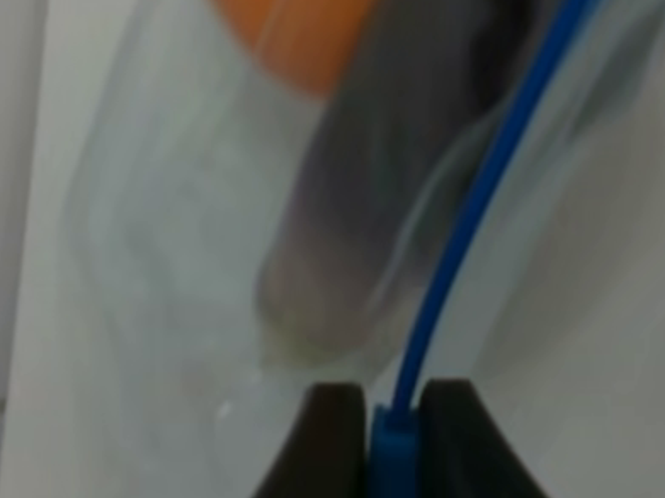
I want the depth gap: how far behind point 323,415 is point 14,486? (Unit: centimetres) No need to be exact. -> 25
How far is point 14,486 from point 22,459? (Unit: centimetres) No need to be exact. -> 1
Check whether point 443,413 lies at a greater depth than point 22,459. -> Nope
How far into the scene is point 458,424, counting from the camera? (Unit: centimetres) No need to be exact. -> 11
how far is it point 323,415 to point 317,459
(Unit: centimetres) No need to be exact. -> 1
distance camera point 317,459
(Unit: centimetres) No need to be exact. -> 10
